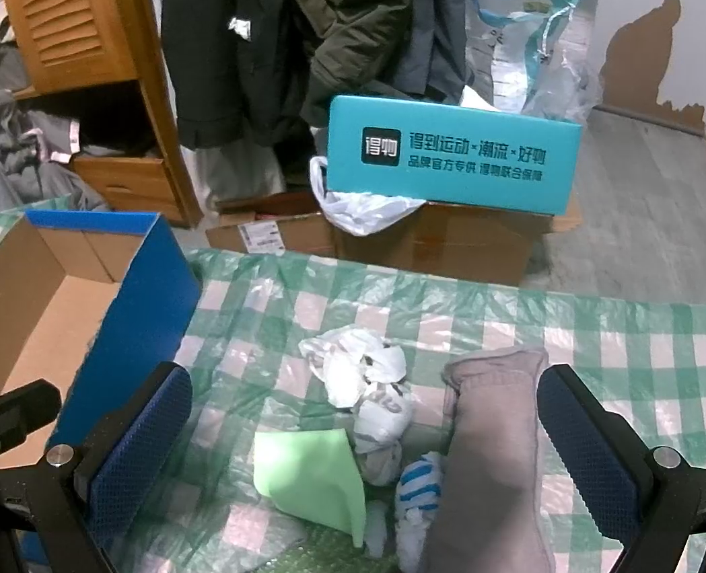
As the crow flies, the blue-striped sock seen at (420, 489) to the teal box seen at (453, 160) is 41.1 centimetres.
Relative to the camera, the light green cloth seen at (315, 479) sits at a depth of 28.2 centimetres.
Looking through the camera, the blue-striped sock seen at (420, 489) is about 26.0 centimetres away.
Taking depth into account, the surface at (175, 68) and the light green cloth seen at (315, 479) are 61.0 centimetres apart.
The z-distance from the camera to the surface at (272, 186) is 91.9 centimetres.
The teal box seen at (453, 160) appears at a camera distance of 51.9 centimetres.
As far as I can tell, the surface at (276, 326) is 37.7 centimetres from the camera.
The range from the camera to the surface at (57, 56) is 64.1 centimetres.
